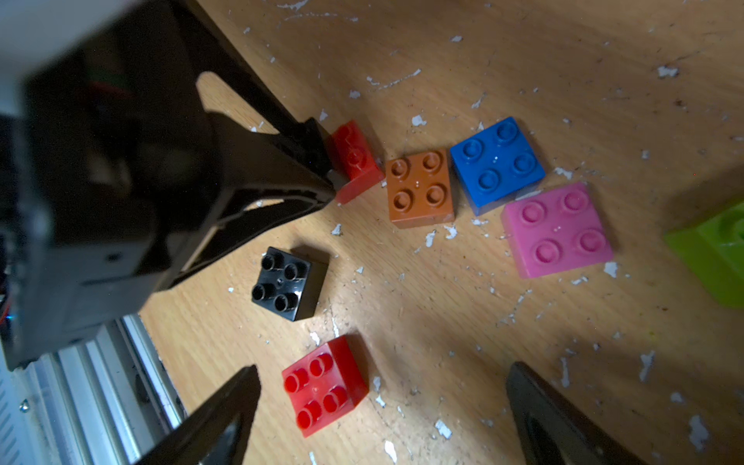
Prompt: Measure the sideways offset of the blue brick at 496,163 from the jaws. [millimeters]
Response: right 54

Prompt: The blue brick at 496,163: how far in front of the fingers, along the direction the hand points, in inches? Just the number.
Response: 2.3

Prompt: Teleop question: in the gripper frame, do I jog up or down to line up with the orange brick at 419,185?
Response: up

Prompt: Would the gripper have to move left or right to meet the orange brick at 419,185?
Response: right

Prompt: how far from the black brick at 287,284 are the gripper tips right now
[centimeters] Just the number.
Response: 7.3

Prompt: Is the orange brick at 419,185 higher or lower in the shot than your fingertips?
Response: higher

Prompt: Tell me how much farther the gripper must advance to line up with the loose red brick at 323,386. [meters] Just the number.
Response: 0.019

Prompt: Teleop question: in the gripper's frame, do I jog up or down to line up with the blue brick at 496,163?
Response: up

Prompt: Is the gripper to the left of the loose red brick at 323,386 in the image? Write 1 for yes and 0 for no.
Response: 0

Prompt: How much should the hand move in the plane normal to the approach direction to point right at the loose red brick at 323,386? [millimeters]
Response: left 27; down 33

